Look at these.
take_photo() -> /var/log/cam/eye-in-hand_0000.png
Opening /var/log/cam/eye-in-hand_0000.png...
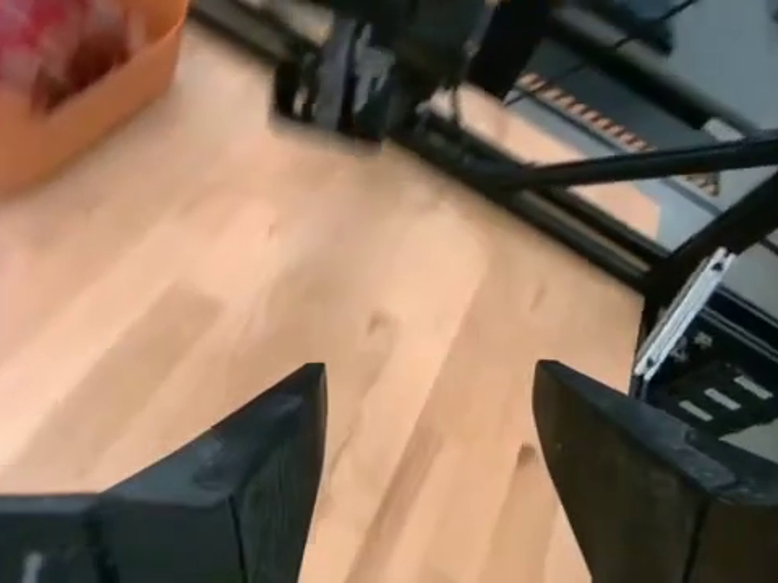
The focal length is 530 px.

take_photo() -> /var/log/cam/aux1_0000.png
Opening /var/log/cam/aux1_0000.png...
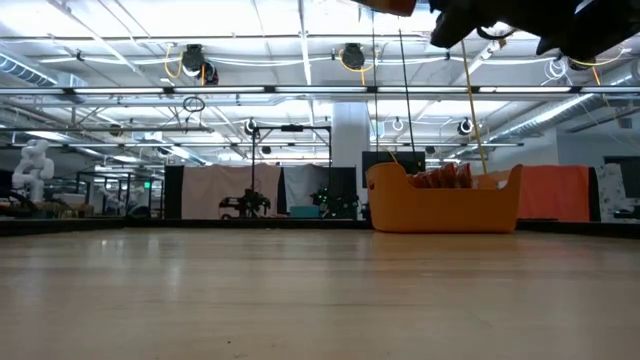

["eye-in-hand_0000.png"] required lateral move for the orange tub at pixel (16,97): left
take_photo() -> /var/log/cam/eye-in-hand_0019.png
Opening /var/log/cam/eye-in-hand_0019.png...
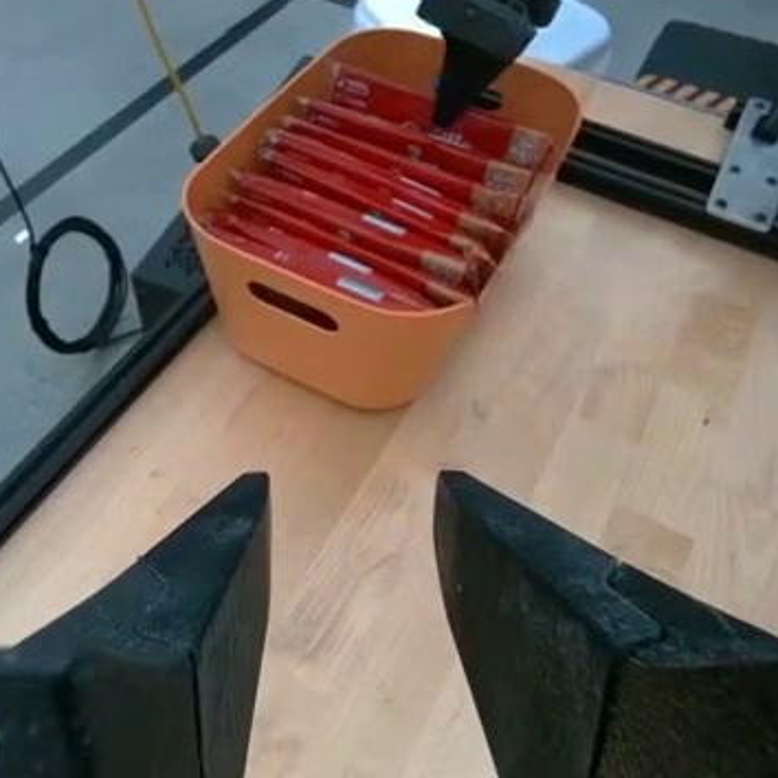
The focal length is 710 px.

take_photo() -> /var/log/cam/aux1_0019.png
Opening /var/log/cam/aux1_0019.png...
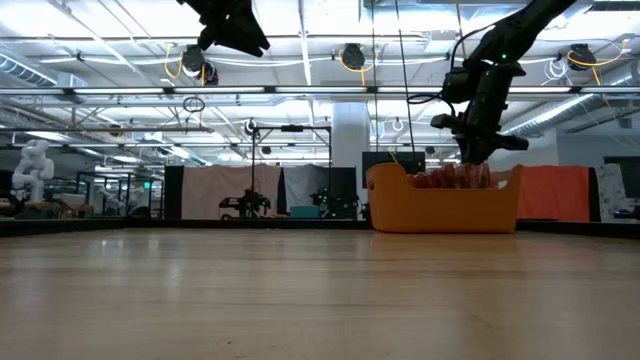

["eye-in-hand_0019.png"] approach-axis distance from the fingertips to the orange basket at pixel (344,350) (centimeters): 30.1
